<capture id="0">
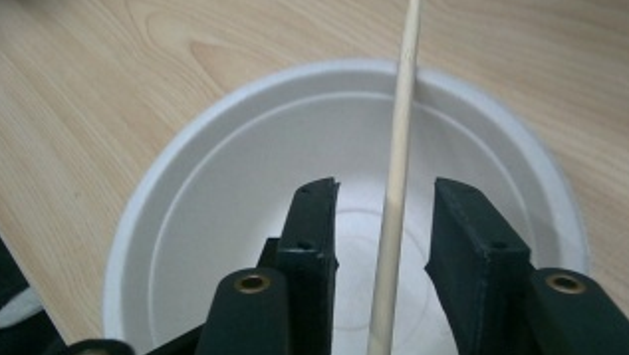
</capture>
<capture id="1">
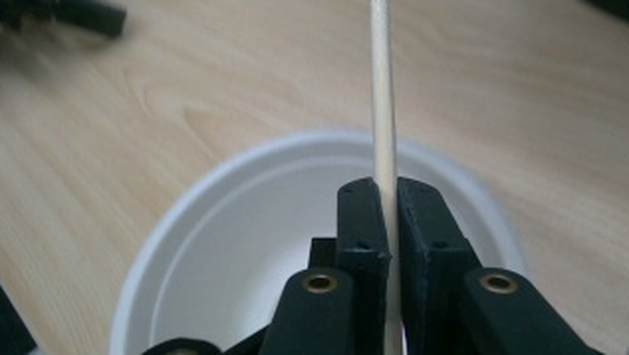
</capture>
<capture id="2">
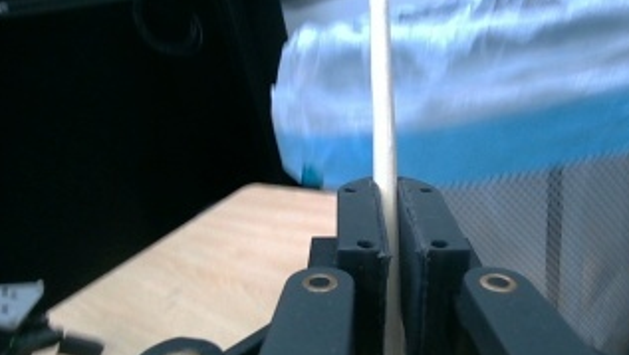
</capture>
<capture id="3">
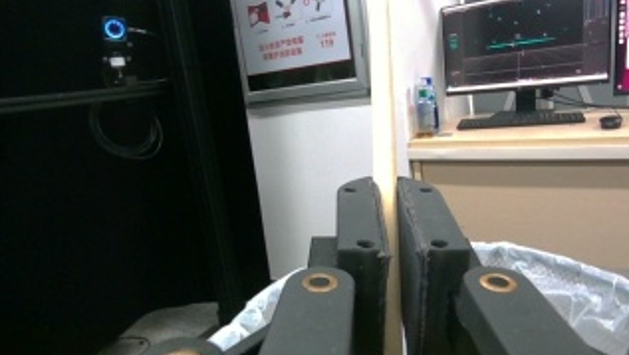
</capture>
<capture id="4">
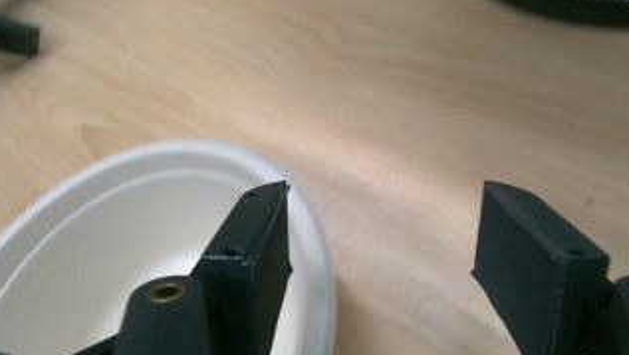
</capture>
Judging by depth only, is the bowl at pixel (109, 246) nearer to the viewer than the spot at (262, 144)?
Yep
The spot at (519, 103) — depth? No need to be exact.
179 mm
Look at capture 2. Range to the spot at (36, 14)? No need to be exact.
1319 mm
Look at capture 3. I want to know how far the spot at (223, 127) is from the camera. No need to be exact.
1744 mm
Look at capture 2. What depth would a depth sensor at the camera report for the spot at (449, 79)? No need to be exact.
164 mm
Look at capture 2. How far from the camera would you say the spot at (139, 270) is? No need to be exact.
638 mm
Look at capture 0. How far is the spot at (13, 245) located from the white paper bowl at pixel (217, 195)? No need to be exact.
117 mm
